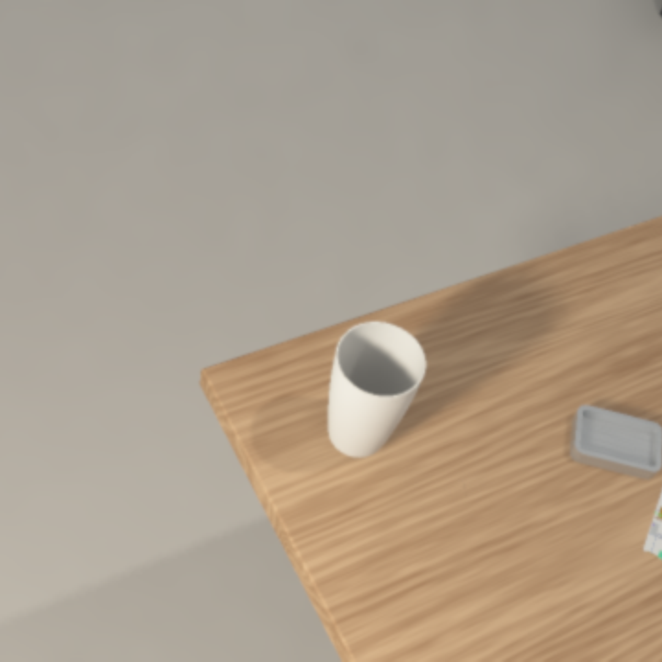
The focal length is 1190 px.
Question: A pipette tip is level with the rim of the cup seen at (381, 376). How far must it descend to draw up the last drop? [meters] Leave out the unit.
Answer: 0.11

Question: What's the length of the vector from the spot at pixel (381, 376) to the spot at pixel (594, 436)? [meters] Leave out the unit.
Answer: 0.22

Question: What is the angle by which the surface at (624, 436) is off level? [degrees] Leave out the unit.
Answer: 1

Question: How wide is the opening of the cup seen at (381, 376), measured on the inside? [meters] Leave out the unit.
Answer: 0.07

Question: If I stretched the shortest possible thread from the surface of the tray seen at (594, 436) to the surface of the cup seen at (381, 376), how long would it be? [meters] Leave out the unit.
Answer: 0.17

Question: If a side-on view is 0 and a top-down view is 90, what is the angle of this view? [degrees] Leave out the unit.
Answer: 54

